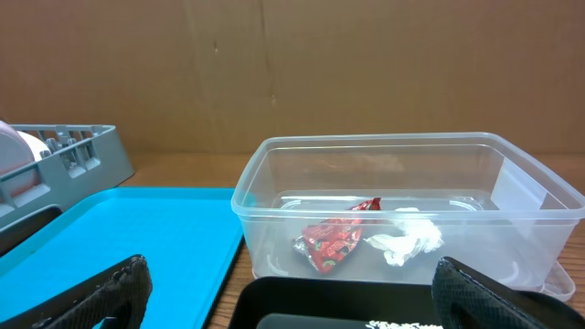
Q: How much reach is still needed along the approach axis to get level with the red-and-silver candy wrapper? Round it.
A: Roughly 15 cm ahead of the tips.
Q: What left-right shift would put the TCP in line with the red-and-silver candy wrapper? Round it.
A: Roughly 3 cm to the right for the red-and-silver candy wrapper.
